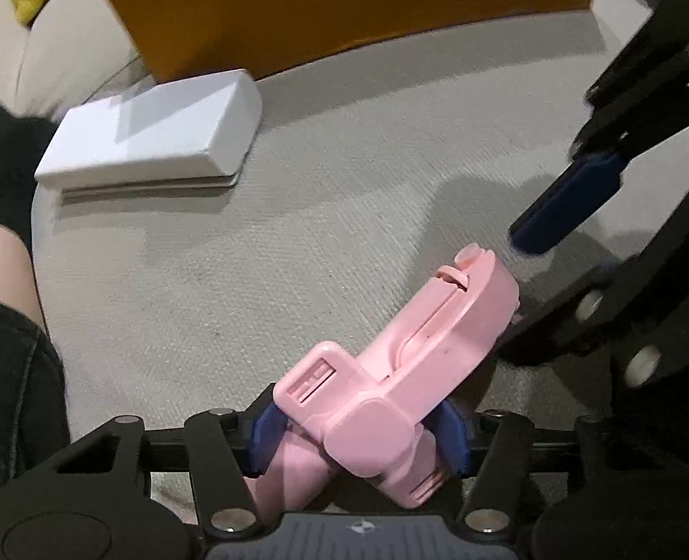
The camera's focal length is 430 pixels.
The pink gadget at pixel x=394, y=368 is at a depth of 136 millimetres.
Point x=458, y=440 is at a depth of 107 millimetres.
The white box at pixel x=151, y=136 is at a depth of 203 millimetres.
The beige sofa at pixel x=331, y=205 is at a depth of 198 millimetres.
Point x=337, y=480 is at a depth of 155 millimetres.
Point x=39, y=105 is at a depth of 333 millimetres.
